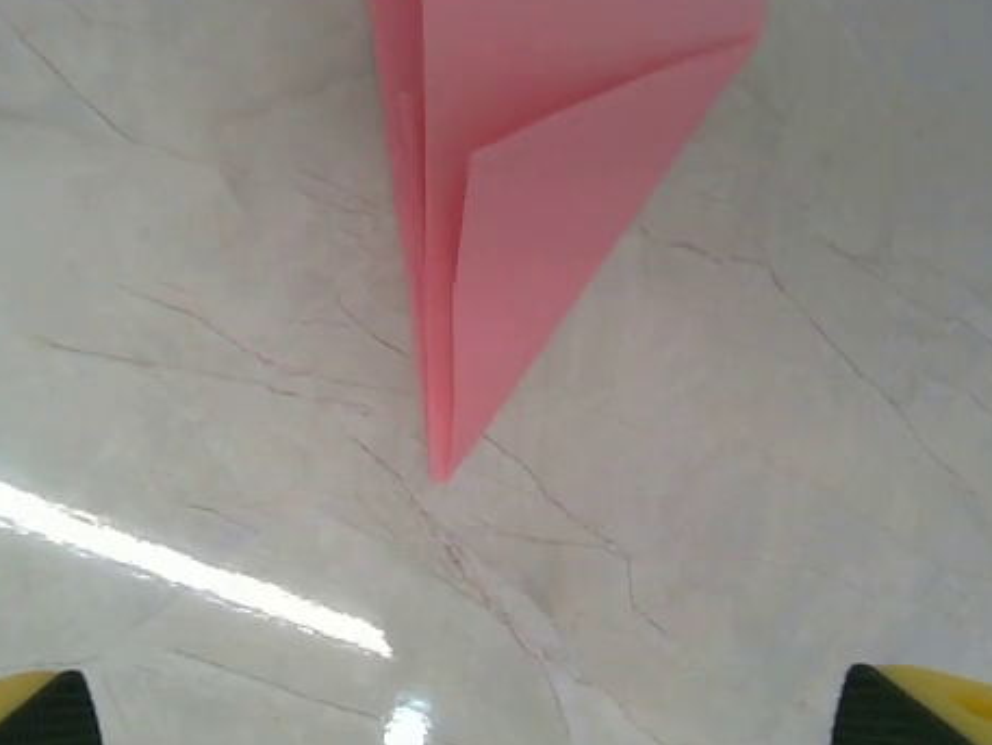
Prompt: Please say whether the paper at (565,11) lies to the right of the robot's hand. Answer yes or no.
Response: Yes.

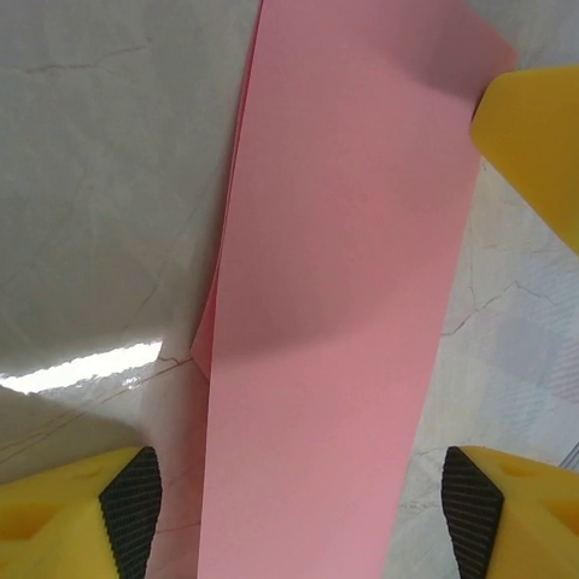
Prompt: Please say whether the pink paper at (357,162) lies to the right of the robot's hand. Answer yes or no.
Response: Yes.

